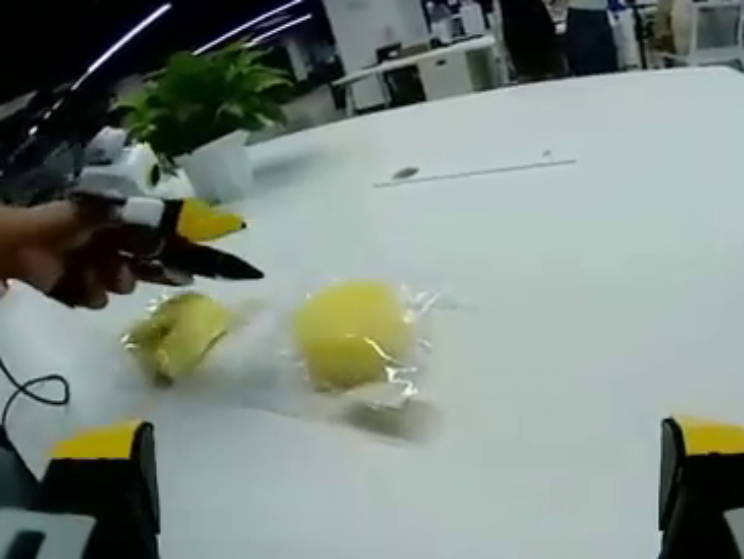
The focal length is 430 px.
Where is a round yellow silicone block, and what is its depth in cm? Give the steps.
Position in the image: (352, 328)
Endpoints: (302, 351), (406, 316)
Apparent size = √((406 − 302)² + (351 − 316)²) = 110 px
Physical size ≈ 7.6 cm
Distance = focal length × physical size ÷ apparent size = 430 × 7.6 ÷ 110 = 29.7 cm
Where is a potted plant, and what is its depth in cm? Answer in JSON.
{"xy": [194, 114], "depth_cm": 73.9}
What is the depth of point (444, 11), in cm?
501.9
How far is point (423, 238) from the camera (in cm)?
44.2
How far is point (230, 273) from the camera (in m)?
0.366
